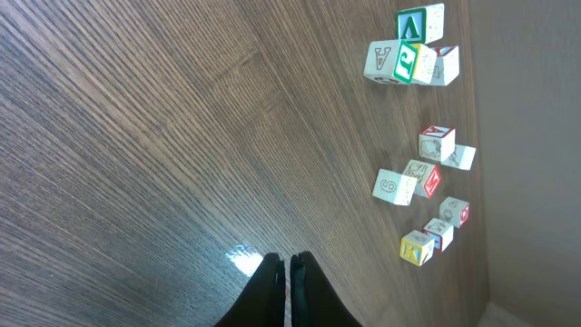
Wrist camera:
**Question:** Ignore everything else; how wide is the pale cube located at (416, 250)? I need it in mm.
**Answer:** 41 millimetres.

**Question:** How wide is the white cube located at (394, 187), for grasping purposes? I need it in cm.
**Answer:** 3.8 centimetres.

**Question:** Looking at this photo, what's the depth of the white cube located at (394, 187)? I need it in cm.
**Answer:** 29.3 centimetres.

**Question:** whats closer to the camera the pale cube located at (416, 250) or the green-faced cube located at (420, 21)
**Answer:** The green-faced cube.

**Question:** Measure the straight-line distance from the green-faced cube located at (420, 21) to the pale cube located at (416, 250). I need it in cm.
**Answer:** 26.4 centimetres.

